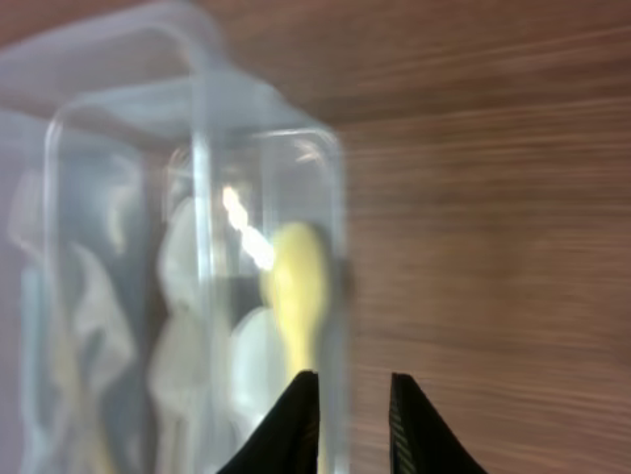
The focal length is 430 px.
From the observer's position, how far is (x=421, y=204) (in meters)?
0.18

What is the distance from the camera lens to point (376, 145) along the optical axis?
0.20 metres

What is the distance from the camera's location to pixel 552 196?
159mm

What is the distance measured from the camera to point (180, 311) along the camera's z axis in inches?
10.01

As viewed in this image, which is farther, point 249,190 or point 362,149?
point 249,190

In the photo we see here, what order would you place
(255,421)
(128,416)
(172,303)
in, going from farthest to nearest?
(128,416), (172,303), (255,421)

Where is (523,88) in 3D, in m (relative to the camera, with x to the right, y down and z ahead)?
(0.084, -0.060, 0.164)

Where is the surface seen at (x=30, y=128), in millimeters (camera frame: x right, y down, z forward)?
(-206, -79, 328)

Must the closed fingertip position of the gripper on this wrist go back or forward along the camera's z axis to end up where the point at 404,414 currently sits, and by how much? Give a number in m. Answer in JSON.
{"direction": "back", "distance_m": 0.023}

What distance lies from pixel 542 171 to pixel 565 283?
45 millimetres

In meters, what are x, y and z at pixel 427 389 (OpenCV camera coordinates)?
(0.050, 0.067, 0.184)

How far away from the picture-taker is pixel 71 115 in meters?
0.30

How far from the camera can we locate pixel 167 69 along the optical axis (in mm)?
260

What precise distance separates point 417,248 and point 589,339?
0.248 ft

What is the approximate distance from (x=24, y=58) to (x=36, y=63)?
16mm

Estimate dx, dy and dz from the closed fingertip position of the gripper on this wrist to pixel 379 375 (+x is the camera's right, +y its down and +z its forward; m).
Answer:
(0.021, 0.029, 0.100)

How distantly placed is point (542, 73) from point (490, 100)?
0.02 metres

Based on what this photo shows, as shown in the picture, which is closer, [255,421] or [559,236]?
[559,236]

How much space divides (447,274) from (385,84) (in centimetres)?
9.0

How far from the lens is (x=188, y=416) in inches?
9.92

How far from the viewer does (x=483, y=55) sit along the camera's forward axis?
17.2cm

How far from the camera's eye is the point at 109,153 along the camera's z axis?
0.28m

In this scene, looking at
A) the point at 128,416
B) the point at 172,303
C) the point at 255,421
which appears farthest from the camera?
the point at 128,416

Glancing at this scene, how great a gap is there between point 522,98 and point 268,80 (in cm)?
12.6

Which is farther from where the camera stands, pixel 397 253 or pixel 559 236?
pixel 397 253

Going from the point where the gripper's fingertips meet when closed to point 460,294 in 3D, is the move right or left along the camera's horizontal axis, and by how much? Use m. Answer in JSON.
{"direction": "right", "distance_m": 0.053}

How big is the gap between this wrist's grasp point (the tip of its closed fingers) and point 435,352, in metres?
0.10
